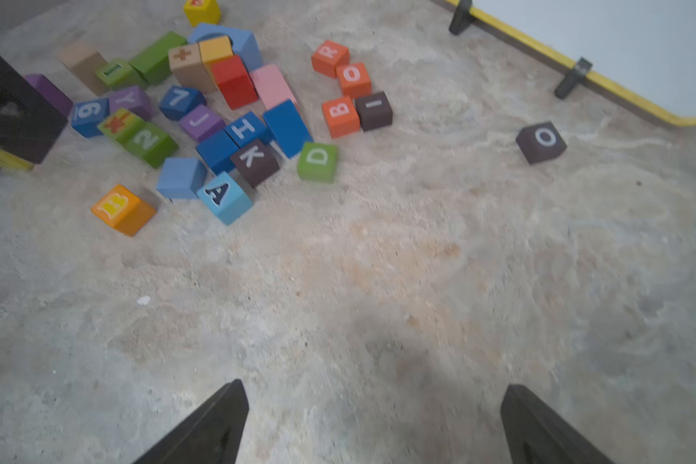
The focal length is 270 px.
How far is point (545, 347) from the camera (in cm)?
19.4
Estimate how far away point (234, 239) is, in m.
0.231
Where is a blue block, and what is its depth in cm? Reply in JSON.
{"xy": [284, 122], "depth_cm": 24.9}
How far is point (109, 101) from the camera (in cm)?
27.0
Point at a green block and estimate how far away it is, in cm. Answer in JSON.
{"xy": [316, 166], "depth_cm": 23.9}
